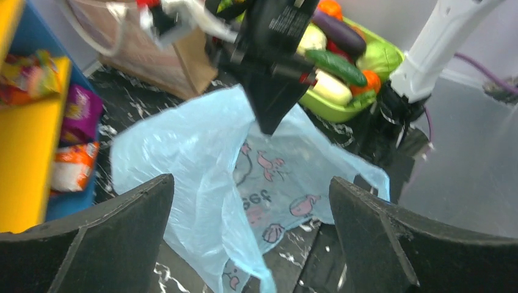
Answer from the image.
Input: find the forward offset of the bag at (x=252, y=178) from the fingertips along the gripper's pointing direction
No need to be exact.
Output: 0.21 m
